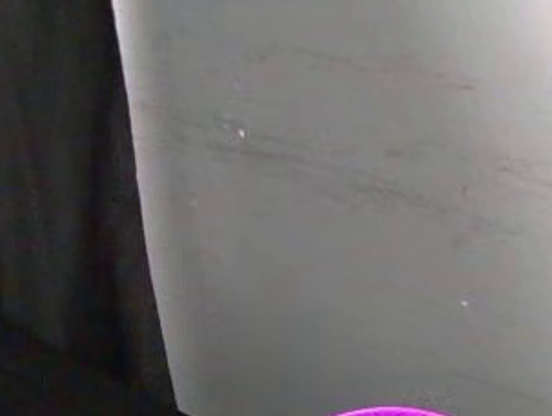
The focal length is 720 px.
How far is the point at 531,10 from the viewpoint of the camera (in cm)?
65.8

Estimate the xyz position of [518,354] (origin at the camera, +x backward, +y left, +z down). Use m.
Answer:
(-0.756, -0.264, 0.160)

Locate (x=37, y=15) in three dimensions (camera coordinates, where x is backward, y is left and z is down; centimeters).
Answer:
(-91.2, 28.8, -23.3)

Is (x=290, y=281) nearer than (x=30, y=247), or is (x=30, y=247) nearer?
(x=290, y=281)

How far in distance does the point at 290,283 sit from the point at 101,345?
292 millimetres

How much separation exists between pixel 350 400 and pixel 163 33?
53.8 cm

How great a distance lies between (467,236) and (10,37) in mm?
596

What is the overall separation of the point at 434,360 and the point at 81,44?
577 millimetres

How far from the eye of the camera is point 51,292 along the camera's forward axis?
101.1cm

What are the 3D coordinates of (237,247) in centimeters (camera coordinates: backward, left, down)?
(-97.8, 5.0, 5.4)

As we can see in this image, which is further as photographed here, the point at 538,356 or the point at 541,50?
the point at 538,356

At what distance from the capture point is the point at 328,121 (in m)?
0.83

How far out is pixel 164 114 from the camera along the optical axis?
1.00 m

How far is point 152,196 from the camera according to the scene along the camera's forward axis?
105.9 cm

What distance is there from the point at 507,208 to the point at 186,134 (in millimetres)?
453

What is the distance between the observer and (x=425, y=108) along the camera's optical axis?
752mm

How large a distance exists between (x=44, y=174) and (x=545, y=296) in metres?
0.65

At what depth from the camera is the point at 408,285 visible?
82.2cm

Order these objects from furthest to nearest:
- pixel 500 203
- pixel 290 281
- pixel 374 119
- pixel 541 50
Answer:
pixel 290 281
pixel 374 119
pixel 500 203
pixel 541 50

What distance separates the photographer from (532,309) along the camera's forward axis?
73.1cm

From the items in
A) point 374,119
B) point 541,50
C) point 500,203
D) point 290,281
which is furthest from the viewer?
point 290,281

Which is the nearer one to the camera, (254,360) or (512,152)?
(512,152)

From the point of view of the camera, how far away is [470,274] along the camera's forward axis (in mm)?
767
